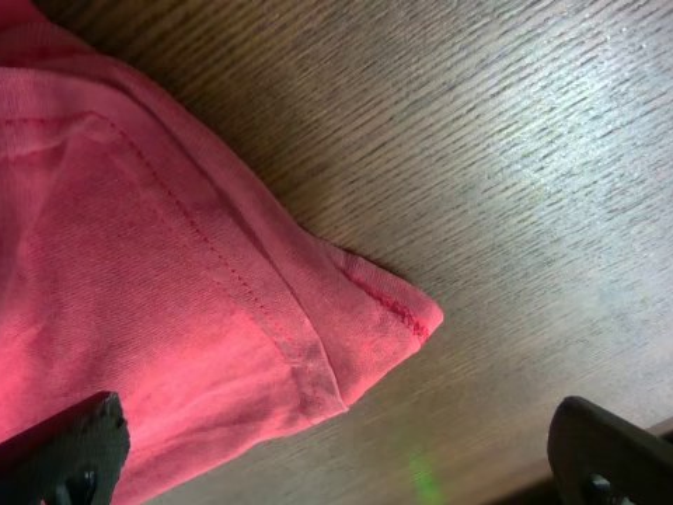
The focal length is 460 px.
Work out how far pixel (631, 432) is from the camera's viewpoint. A rough figure will do.
Answer:
About 74 mm.
What is the depth value of pixel (63, 312)? A rough figure will do.
Answer:
About 126 mm.
Tell me the distance from the camera to pixel (342, 286). A rough figure will do.
Answer:
About 137 mm.
Judging from the image, how far is pixel (439, 254) from pixel (223, 63)? A rough figure will do.
Answer:
About 82 mm.
So how far is pixel (631, 432) from pixel (63, 312)? A rough figure will do.
Answer:
About 136 mm.
